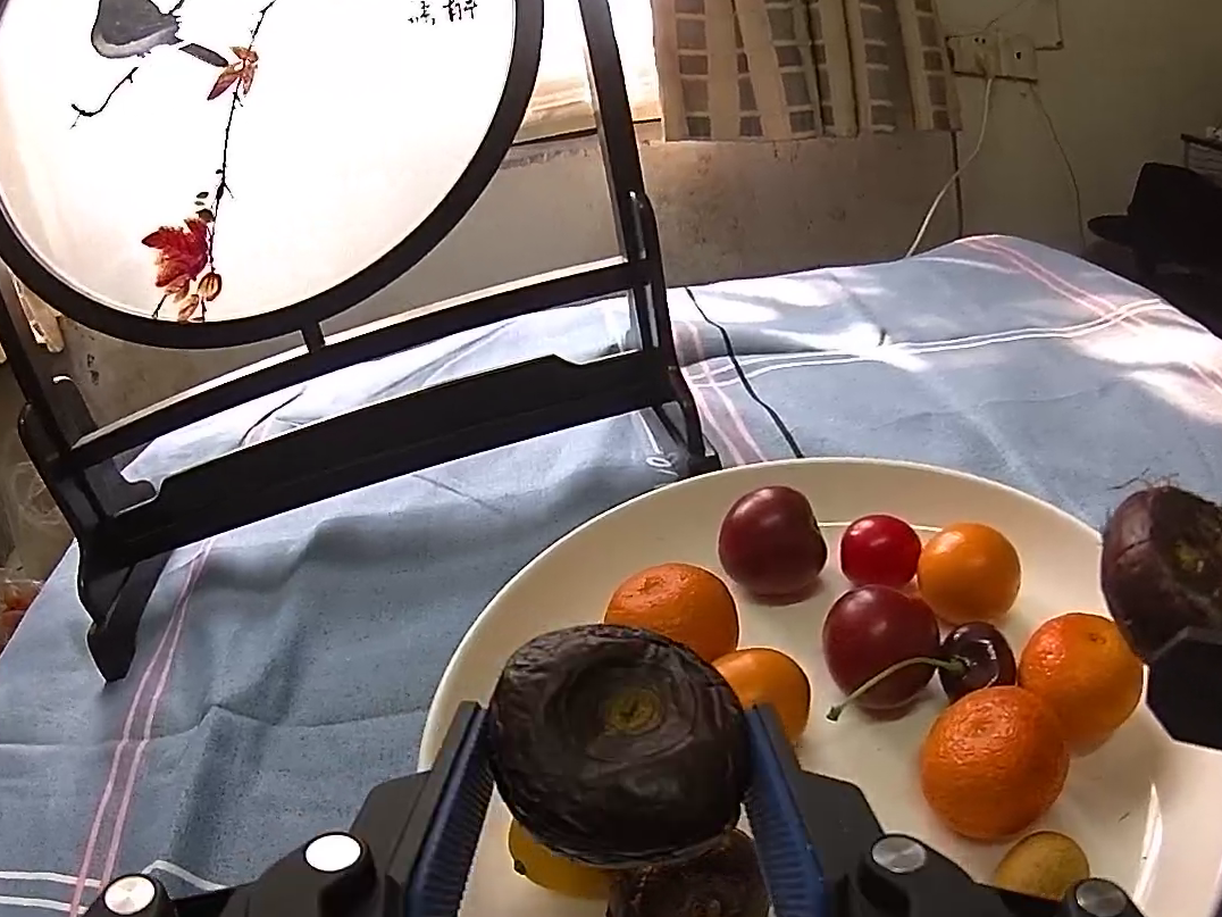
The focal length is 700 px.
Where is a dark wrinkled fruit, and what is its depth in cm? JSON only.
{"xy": [620, 748], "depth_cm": 10.5}
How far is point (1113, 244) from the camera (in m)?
0.912
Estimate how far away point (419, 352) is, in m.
0.536
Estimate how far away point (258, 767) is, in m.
0.244
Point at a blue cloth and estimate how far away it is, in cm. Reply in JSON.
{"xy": [298, 641], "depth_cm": 29.8}
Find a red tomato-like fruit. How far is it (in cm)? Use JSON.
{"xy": [879, 548], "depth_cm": 24.5}
